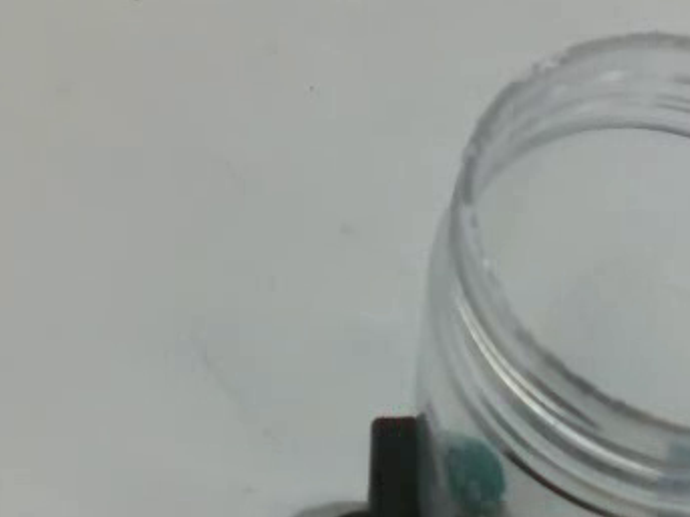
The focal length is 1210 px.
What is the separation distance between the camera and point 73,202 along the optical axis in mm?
635

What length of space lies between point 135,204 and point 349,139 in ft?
0.391

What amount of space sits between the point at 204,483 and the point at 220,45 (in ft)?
0.951

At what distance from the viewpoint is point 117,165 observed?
25.67 inches

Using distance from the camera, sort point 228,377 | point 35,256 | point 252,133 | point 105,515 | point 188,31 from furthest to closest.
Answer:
point 188,31, point 252,133, point 35,256, point 228,377, point 105,515

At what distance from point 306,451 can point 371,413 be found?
0.035m

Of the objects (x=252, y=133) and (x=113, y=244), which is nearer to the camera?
(x=113, y=244)

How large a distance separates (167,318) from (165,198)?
0.260 ft

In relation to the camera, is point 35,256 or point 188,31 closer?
point 35,256

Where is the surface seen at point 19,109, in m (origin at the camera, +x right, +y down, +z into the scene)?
(-0.176, -0.080, 0.679)

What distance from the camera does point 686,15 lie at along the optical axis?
28.72 inches

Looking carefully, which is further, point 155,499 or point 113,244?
point 113,244

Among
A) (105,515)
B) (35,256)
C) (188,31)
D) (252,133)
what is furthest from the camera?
(188,31)

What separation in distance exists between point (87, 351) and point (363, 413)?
5.23 inches

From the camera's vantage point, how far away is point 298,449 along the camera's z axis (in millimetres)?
537

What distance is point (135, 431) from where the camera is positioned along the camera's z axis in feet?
1.785

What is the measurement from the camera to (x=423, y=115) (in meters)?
0.675

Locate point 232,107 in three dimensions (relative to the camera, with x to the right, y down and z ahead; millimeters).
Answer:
(-62, -83, 680)

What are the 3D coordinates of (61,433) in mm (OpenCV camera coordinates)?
(-126, 78, 544)

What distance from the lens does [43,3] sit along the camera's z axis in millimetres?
739

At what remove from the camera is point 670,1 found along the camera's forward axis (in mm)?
738

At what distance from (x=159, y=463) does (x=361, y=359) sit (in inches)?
4.12

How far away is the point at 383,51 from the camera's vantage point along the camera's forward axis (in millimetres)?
710
